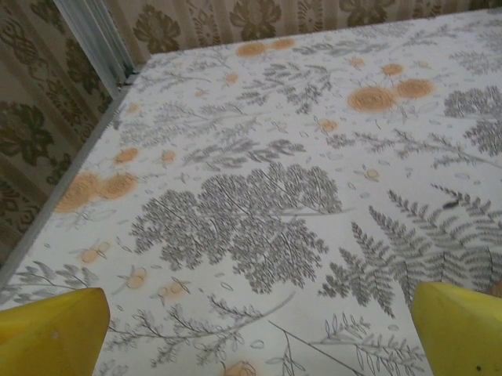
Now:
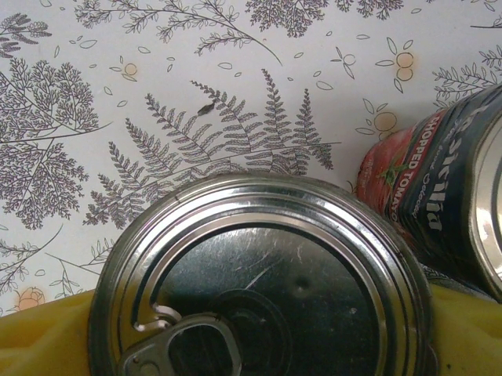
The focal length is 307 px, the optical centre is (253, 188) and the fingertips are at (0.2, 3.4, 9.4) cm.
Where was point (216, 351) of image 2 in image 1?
out of view
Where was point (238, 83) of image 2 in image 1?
[478, 189]
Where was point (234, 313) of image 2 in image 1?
out of view
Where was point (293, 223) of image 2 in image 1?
out of view
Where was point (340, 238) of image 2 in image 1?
out of view
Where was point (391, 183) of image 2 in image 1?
out of view
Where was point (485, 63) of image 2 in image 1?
out of view
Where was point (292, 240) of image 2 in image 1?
out of view
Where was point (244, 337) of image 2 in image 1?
out of view
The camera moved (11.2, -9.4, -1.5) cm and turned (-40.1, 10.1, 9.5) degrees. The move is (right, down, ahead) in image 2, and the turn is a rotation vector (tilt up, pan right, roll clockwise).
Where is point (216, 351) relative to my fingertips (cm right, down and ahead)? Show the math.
Same point in image 1: out of view, so can't triangulate
Estimated depth ≈ 7.3 cm
Right of the camera = (x − centre x) × depth ÷ focal length = (216 − 253) × 7.3 ÷ 307 = -0.9 cm
Down from the camera = (y − centre y) × depth ÷ focal length = (351 − 188) × 7.3 ÷ 307 = 3.9 cm
From the fingertips = (right, down, depth) − fingertips = (-0.9, 3.9, 7.3) − (0.2, 3.4, 9.4) = (-1.1, 0.5, -2.1) cm
Would the fingertips close on that exact spot? yes
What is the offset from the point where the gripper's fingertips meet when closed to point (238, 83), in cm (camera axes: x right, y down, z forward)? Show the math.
Same point in image 1: (478, 189)
Lens distortion: small
Without the rotation = (478, 189) rotated by (40.1, -10.1, -9.5) degrees = (437, -99)
Parallax in x = 437 − 238 = 199 px
Pixels from centre = 437 − 253 = 184 px
Depth = (focal length × move right − pixels from centre × move ahead) ÷ parallax = (307 × 11.2 − 184 × (-1.5)) ÷ 199 = (3438.4 − (-276)) ÷ 199 = 3714.4 ÷ 199 = 18.7 cm
Right of the camera = (x − centre x) × depth ÷ focal length = (238 − 253) × 18.7 ÷ 307 = -0.9 cm
Down from the camera = (y − centre y) × depth ÷ focal length = (83 − 188) × 18.7 ÷ 307 = -6.4 cm
From the fingertips = (right, down, depth) − fingertips = (-0.9, -6.4, 18.7) − (0.2, 3.4, 9.4) = (-1.1, -9.8, 9.3) cm
Would the fingertips close on that exact spot? no
